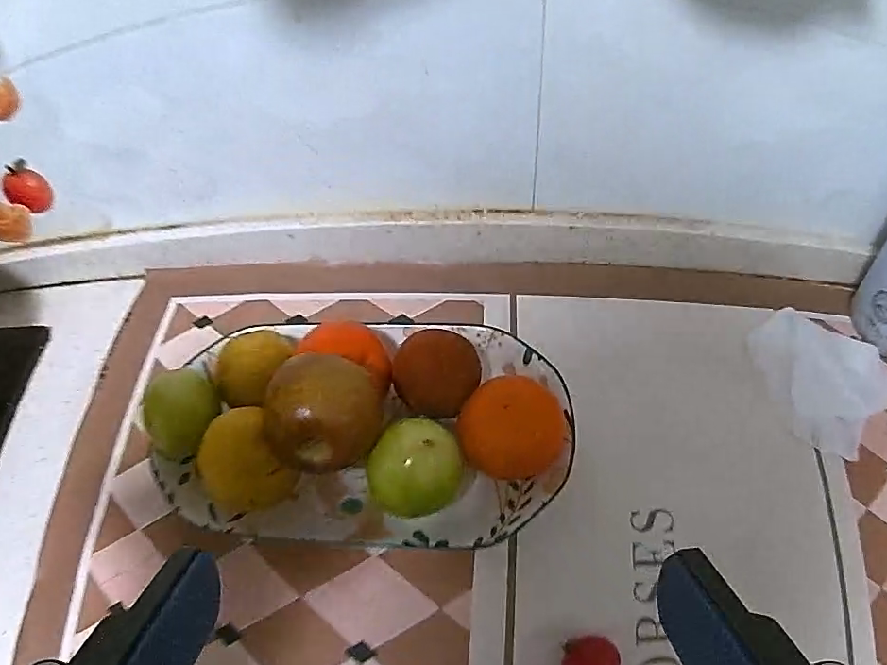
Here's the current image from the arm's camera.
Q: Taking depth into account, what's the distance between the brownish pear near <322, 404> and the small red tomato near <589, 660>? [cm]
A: That's roughly 19.2 cm.
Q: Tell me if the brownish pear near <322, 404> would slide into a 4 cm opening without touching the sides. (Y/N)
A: N
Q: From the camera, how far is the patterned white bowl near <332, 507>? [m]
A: I'd say 0.345 m.
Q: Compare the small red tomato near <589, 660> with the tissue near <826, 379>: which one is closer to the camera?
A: The small red tomato is the nearer one.
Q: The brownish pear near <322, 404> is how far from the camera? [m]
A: Around 0.289 m.
